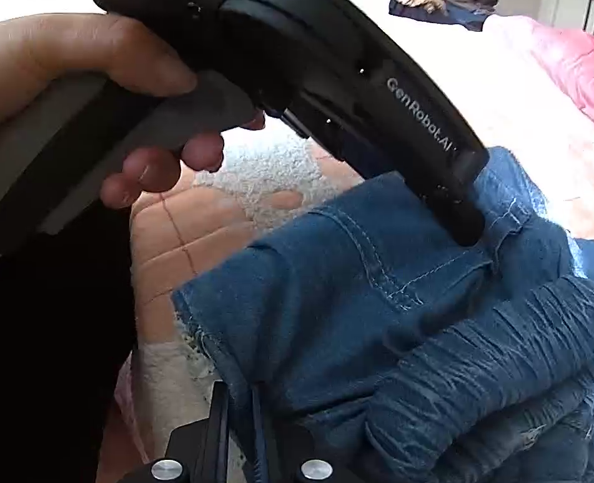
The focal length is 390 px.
- What's the range from the camera to pixel (111,203)?
- around 12.4 centimeters
- What distance separates pixel (360,279) from the camera?
- around 14.3 centimeters
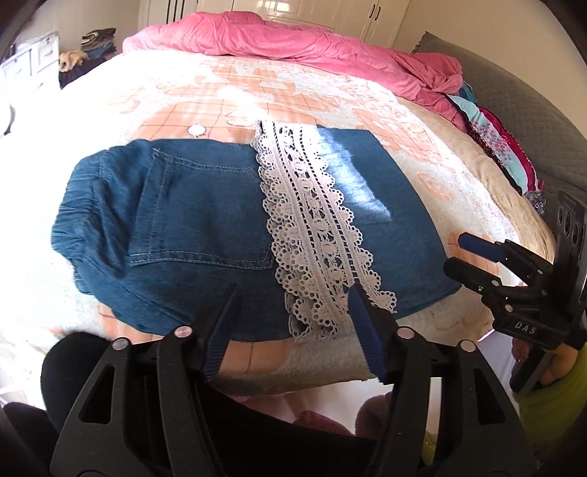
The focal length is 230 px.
- What's the range from the camera to pixel (455,171)?
- around 37.2 centimeters
- What distance separates pixel (465,330) from the camera?
- around 18.1 centimeters
